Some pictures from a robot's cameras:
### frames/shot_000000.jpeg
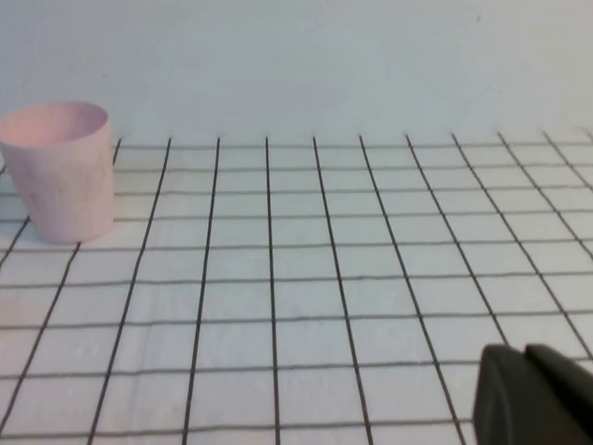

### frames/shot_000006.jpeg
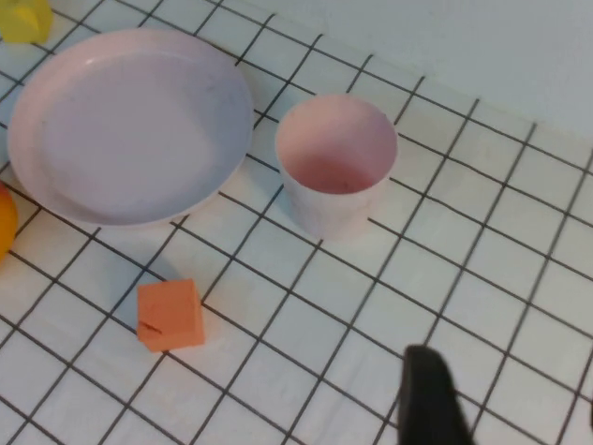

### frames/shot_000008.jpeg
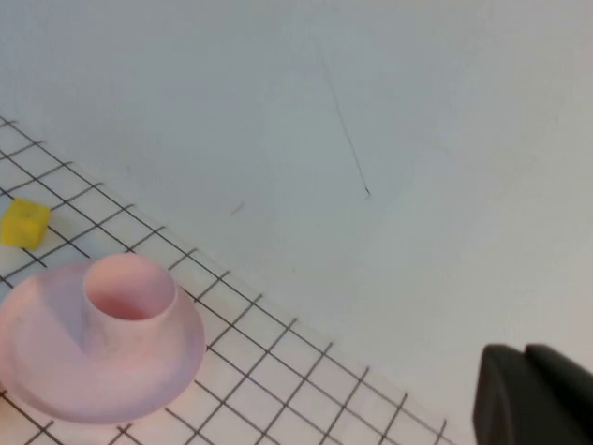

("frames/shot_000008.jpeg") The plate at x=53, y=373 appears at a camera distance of 50.2 cm.
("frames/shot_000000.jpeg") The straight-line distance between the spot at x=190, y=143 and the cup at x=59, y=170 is 19.7 cm.
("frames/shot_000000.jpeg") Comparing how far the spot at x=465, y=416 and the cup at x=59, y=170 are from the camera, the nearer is the spot at x=465, y=416.
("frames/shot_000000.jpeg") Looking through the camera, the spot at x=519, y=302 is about 41.5 cm away.
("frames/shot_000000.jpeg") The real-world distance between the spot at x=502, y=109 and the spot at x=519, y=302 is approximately 27.3 cm.
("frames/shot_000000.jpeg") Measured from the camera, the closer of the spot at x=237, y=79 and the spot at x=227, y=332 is the spot at x=227, y=332.
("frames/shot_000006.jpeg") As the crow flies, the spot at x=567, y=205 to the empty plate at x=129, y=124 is 36.8 cm.
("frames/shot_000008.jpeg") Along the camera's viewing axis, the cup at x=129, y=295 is 52.8 cm out.
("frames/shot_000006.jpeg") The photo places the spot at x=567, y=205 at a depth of 46.3 cm.
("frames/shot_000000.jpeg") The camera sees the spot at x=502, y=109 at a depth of 61.3 cm.
